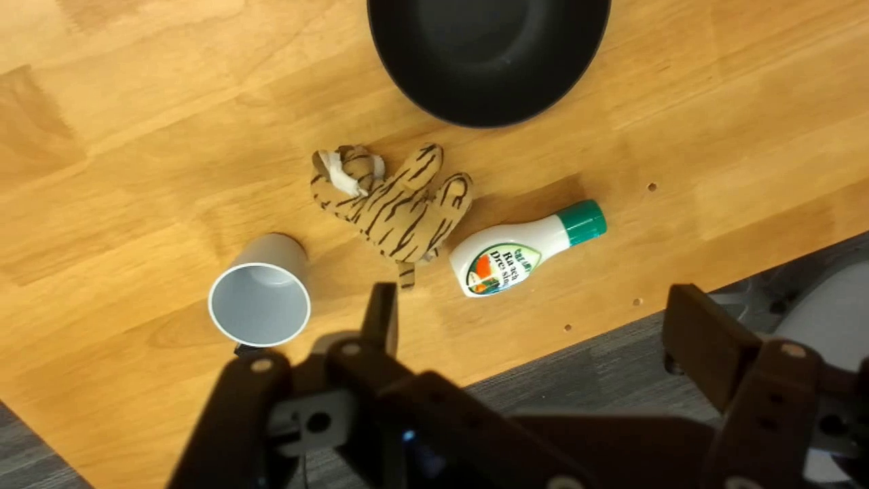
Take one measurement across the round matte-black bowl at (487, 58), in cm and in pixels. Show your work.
Actual size ≈ 15.1 cm
Opposite edges: (383, 63), (588, 63)
Size in the image = 588 - 383 = 205 px
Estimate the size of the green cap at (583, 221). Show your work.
Actual size ≈ 3.6 cm
Opposite edges: (565, 230), (602, 213)
Size in the image = √((602 - 565)² + (230 - 213)²) = 41 px
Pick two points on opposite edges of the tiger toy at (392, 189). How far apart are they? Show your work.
Actual size ≈ 11.3 cm
Opposite edges: (348, 145), (443, 240)
Size in the image = √((443 - 348)² + (240 - 145)²) = 134 px
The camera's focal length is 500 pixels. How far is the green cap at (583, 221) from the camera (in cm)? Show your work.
Distance = focal length × actual size / size in the image = 500 × 3.6 / 41 = 43.9 cm
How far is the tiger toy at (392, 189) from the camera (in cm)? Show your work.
Distance = focal length × actual size / size in the image = 500 × 11.3 / 134 = 42.2 cm
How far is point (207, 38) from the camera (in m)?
0.39
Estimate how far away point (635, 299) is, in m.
0.55
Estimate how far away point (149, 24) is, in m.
0.38
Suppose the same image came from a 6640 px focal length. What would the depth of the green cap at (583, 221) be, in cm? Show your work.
Distance = focal length × actual size / size in the image = 6640 × 3.6 / 41 = 583.0 cm
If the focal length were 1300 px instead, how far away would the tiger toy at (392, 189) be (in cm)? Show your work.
Distance = focal length × actual size / size in the image = 1300 × 11.3 / 134 = 109.6 cm
